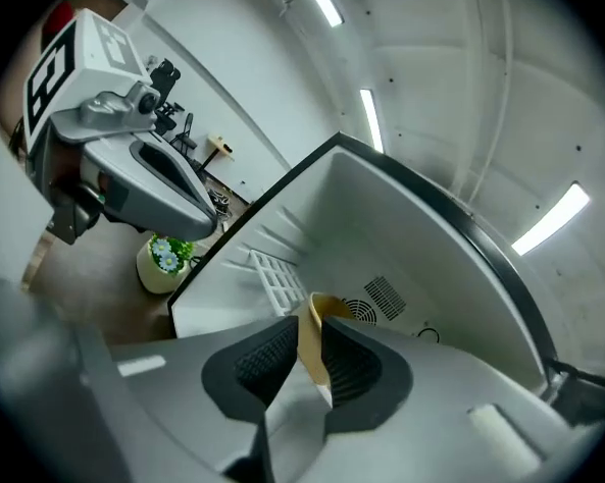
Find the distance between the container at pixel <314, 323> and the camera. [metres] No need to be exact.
Roughly 0.15 m
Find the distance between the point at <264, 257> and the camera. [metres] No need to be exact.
Roughly 0.26 m
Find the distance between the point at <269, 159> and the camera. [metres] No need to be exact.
Roughly 3.15 m
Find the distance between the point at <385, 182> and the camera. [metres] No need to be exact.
Roughly 0.15 m
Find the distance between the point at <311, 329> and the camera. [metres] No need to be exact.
Roughly 0.15 m
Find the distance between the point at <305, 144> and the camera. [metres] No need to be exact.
Roughly 3.16 m
